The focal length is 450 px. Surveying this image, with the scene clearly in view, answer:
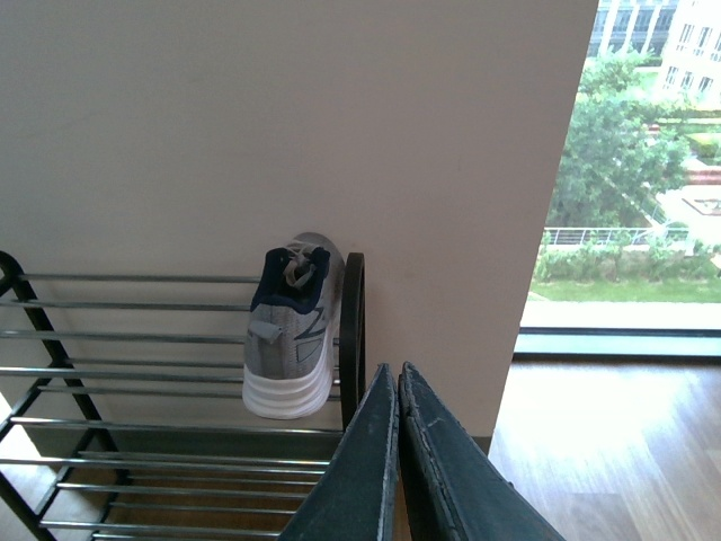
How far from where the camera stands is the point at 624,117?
3.501ft

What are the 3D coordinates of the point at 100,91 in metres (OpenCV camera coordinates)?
(-0.283, -0.200, 0.483)

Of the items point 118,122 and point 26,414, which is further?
point 26,414

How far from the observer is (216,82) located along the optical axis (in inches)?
18.88

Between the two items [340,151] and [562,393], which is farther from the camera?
[562,393]

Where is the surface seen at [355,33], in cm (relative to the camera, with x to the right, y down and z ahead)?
(-0.5, -24.7, 45.5)

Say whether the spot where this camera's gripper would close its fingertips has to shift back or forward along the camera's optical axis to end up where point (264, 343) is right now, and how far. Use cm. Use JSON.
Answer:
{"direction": "forward", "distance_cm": 26.2}

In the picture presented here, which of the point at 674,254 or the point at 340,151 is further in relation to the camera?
the point at 674,254

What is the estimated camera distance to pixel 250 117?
0.50 metres

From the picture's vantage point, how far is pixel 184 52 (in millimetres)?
463

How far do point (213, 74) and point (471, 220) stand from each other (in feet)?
1.13

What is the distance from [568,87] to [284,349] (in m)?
0.41

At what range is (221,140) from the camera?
51.3cm

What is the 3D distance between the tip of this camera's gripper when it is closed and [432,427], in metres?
0.03

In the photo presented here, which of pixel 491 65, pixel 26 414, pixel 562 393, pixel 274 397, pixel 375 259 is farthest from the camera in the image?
pixel 562 393

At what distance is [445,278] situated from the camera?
0.62m

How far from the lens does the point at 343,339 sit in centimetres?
43.0

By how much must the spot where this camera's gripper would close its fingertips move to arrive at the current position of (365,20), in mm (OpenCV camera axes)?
(-3, -279, 348)

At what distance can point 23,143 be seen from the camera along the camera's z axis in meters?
0.51

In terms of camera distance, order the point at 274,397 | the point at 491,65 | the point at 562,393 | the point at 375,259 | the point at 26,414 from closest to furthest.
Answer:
the point at 274,397 < the point at 491,65 < the point at 375,259 < the point at 26,414 < the point at 562,393

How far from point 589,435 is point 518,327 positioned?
0.53 metres

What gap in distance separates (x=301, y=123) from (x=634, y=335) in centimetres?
123.7

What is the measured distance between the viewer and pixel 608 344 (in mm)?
1272

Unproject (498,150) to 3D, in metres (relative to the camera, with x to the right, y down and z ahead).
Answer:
(0.161, -0.146, 0.522)

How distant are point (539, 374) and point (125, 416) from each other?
0.96 metres

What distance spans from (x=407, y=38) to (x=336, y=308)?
11.34 inches

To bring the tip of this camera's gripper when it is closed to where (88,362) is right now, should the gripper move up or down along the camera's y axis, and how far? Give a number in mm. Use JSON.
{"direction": "down", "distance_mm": 109}
